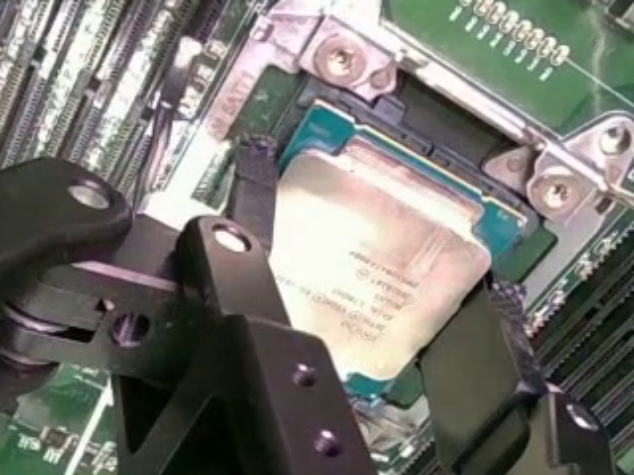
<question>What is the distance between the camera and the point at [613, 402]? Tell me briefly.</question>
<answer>Roughly 174 mm.</answer>
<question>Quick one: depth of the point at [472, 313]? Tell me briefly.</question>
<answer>It's 148 mm away.</answer>
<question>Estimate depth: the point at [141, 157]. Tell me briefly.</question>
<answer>I'd estimate 147 mm.</answer>
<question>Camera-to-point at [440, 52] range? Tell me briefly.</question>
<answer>About 139 mm.</answer>
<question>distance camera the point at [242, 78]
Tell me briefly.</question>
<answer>Depth: 141 mm.</answer>
